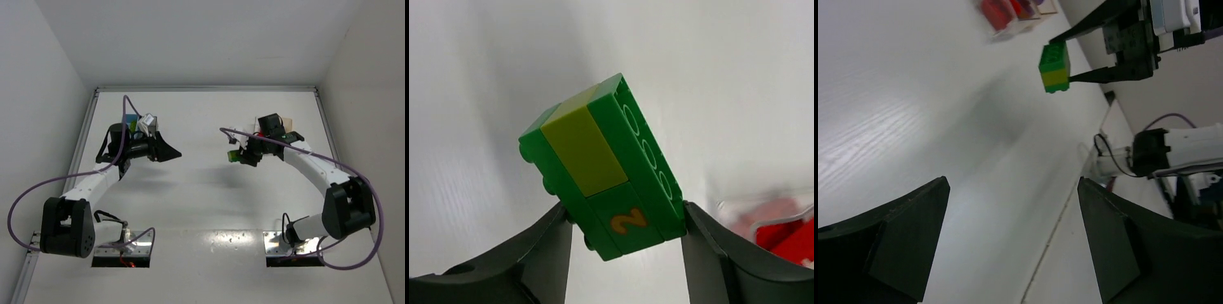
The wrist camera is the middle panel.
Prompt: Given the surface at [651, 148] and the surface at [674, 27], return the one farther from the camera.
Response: surface at [674, 27]

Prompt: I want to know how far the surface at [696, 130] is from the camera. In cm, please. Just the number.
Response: 26.1

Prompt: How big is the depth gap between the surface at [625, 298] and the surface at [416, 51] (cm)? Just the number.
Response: 3.8

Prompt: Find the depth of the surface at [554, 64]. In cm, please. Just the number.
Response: 24.4

